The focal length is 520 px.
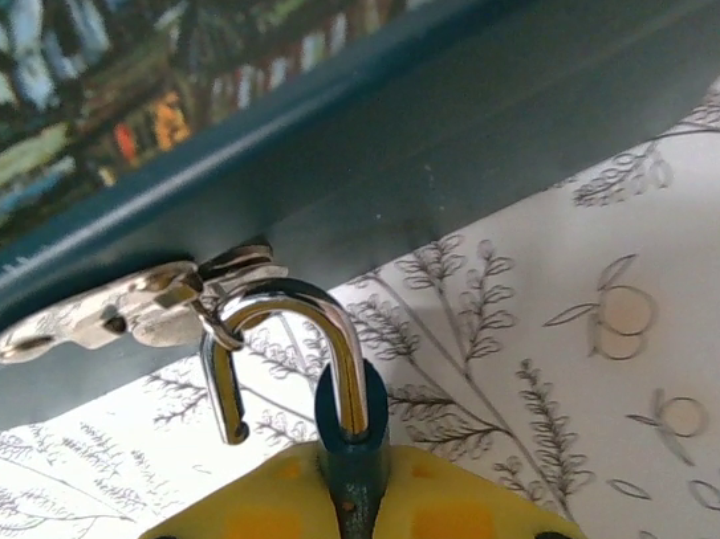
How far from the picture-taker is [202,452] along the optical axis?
4.45 inches

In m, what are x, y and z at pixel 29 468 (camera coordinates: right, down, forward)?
(-0.082, 0.049, 0.125)

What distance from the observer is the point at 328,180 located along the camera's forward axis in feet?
0.21

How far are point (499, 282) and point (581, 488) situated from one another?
4.0 cm

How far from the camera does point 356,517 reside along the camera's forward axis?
78 millimetres

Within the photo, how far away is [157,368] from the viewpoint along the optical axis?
11.7 cm

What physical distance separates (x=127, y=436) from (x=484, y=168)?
99 millimetres

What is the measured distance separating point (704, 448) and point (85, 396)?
0.12m

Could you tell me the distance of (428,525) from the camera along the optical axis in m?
0.07

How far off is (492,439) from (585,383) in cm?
2.0

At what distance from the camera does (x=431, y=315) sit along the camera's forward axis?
0.10m

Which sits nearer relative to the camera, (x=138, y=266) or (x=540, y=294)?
(x=138, y=266)

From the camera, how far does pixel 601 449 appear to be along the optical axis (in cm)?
9.3

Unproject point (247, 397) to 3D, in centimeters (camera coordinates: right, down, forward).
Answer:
(-2.4, 2.8, 11.1)

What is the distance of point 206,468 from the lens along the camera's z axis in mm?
113

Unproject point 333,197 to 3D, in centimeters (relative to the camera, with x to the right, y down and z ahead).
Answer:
(-0.4, -0.9, 6.9)

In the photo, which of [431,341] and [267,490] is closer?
[267,490]

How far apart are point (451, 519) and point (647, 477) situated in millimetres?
42

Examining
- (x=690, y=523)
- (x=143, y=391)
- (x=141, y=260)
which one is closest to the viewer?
(x=141, y=260)

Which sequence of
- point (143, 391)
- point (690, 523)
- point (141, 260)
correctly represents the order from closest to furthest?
point (141, 260) → point (690, 523) → point (143, 391)

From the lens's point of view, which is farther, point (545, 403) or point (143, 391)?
point (143, 391)

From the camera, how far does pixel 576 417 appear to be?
0.310ft
